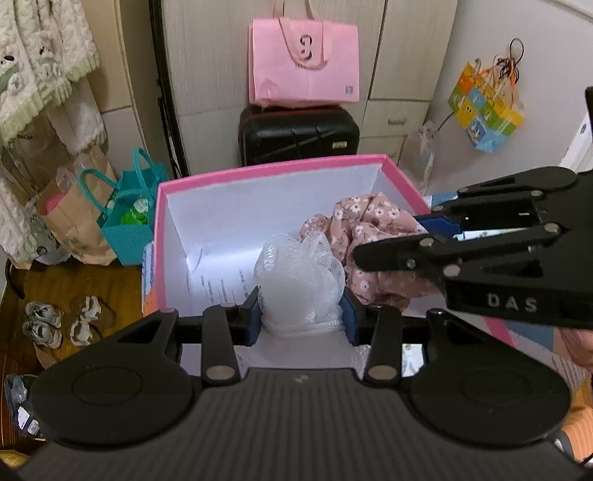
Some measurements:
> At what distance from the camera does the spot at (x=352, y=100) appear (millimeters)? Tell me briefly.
759 mm.
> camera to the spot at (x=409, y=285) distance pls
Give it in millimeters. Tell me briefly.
Around 135 mm.
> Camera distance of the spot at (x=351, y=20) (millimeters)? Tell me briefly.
The spot at (x=351, y=20) sits about 701 mm away.
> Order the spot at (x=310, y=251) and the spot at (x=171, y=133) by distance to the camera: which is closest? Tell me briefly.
Closer: the spot at (x=310, y=251)
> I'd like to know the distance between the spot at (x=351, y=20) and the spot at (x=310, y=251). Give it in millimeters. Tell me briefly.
It's about 903 mm.
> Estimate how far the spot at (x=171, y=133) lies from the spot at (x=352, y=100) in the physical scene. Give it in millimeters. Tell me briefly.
Estimated: 627 mm.
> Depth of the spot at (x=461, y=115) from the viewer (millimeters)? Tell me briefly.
Somewhere near 805 mm.
